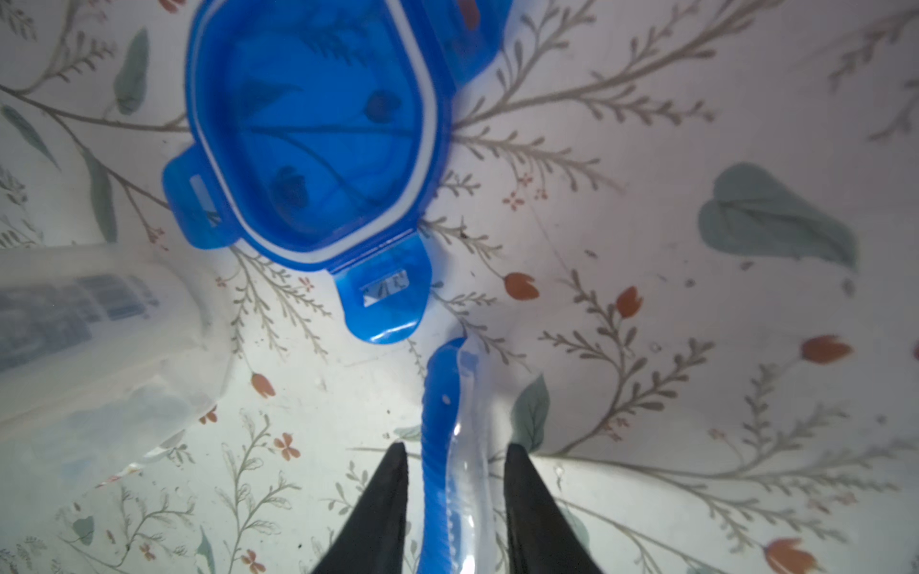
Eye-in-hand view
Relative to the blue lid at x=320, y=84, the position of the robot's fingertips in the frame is lower.
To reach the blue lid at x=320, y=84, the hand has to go left.
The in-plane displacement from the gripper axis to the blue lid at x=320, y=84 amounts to 4.1 centimeters left and 9.4 centimeters up.
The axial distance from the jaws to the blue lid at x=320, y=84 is 4.7 centimeters.
